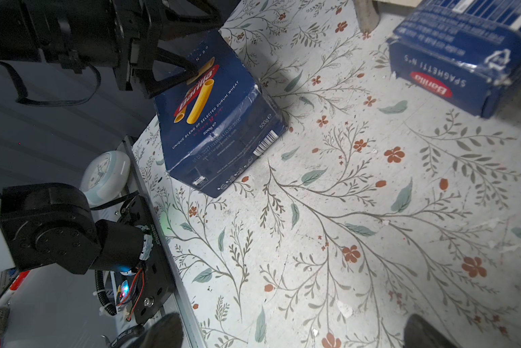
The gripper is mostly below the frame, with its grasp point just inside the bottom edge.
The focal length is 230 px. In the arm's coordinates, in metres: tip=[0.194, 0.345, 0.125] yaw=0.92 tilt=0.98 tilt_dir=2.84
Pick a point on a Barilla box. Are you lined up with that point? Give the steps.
Barilla box: pixel (220, 120)
Where the gripper would land if it went straight down: (358, 320)
Offset right in the image ≈ -0.107 m
Offset up in the image ≈ 0.177 m
Image right, in the arm's axes = (cos(yaw), sin(yaw)) = (cos(0.92), sin(0.92)) = (0.606, 0.796)
Image up, in the arm's axes = (-sin(yaw), cos(yaw)) = (-0.796, 0.606)
Move = offset right · image right + offset up · image up = -0.107 · (0.606, 0.796) + 0.177 · (-0.796, 0.606) = (-0.206, 0.022) m
New position = tip + move = (0.194, 0.345) + (-0.206, 0.022) = (-0.012, 0.367) m
Distance to move = √((-0.206)² + 0.022²) = 0.207 m
Lined up (within 0.02 m)? 0.207 ≥ 0.02, so no
